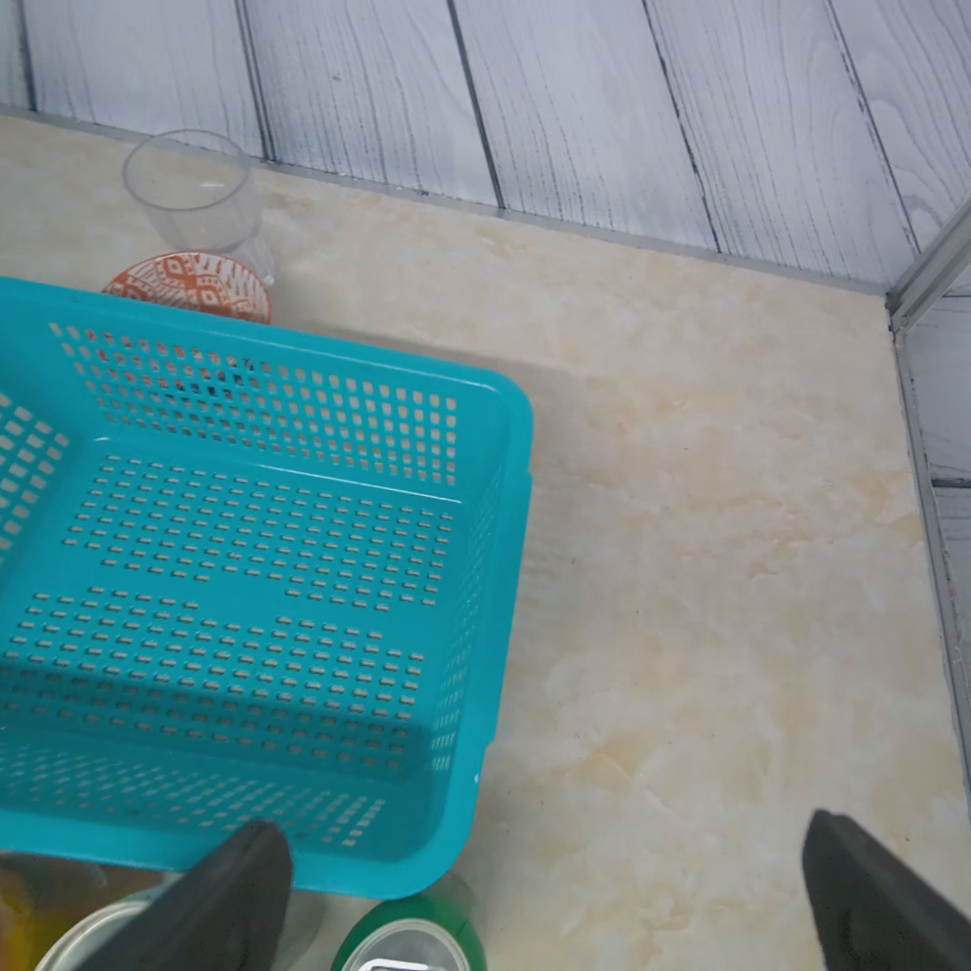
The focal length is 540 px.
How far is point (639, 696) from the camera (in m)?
0.371
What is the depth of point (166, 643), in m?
0.345
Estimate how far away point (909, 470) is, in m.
0.481
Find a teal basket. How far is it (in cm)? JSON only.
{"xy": [153, 537], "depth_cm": 37.1}
